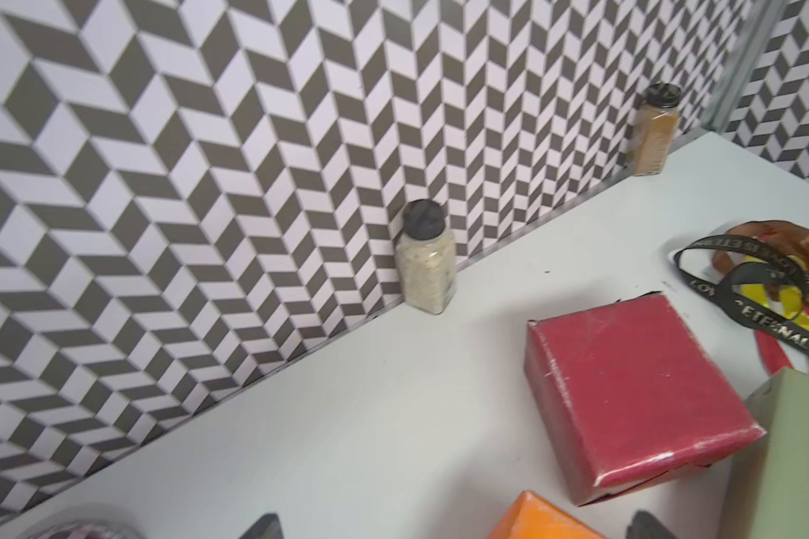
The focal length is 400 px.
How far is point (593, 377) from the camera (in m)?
0.32
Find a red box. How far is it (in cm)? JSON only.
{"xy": [646, 415], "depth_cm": 30.4}
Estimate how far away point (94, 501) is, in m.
0.36
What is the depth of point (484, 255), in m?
0.54
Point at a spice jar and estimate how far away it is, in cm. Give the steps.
Position in the image: (426, 245)
Edges: (423, 199), (428, 311)
Size in the image = sqrt((428 - 423)**2 + (311 - 199)**2) = 112 px
Physical size ~ 12.3 cm
Depth = focal length * physical size / size in the image = 400 * 12.3 / 112 = 43.9 cm
